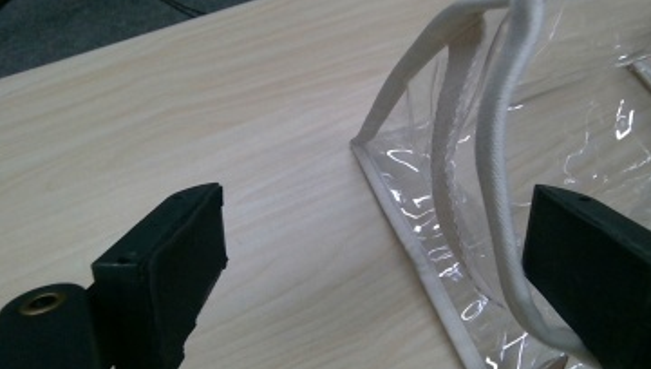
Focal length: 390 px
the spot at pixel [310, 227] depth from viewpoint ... 26.4 cm
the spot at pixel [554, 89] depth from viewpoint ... 30.6 cm
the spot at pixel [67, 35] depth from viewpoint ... 119.3 cm
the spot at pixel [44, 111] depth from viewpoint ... 30.8 cm
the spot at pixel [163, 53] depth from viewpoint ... 33.0 cm
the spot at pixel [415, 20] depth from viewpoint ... 33.8 cm
